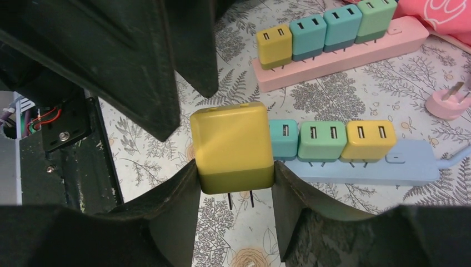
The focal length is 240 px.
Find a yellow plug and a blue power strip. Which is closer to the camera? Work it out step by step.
Yellow plug: pixel (229, 127), depth: about 12.0 cm
Blue power strip: pixel (407, 168), depth: about 23.8 cm
Depths: 12.0 < 23.8
Closer: yellow plug
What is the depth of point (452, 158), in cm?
25.4
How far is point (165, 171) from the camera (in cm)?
30.9
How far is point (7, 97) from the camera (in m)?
0.417
